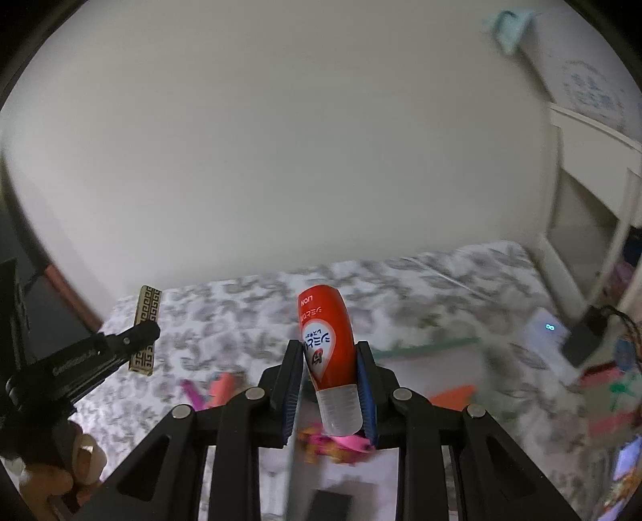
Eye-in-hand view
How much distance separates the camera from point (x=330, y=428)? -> 4.2in.
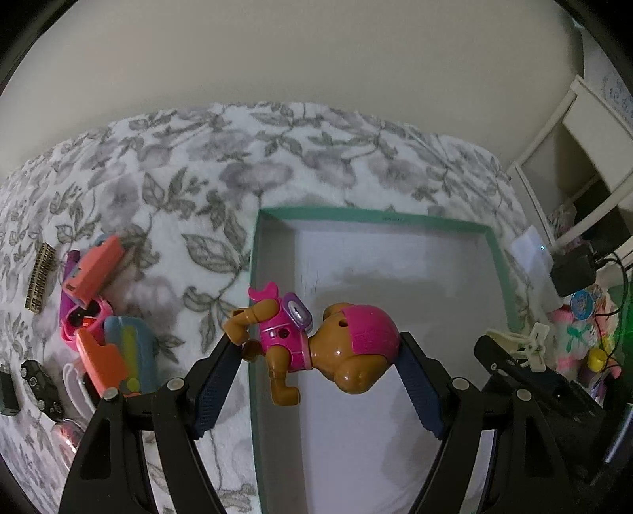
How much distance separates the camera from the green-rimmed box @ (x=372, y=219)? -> 7.5in.
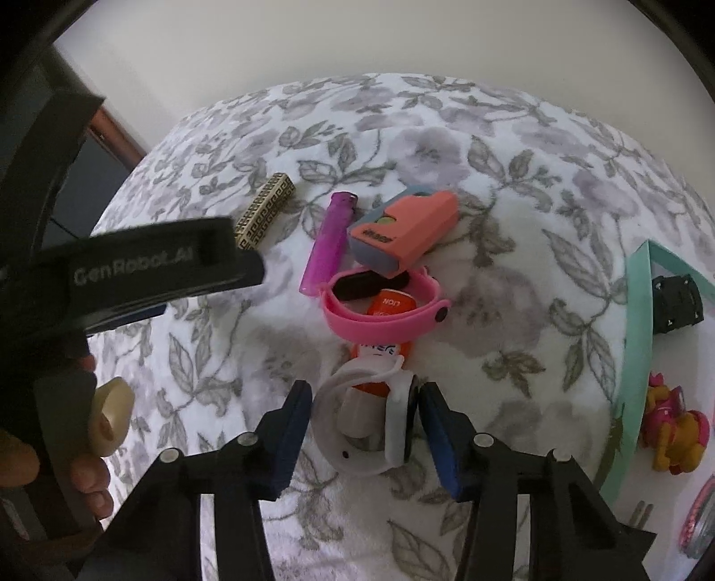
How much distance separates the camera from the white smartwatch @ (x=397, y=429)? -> 4.2in.
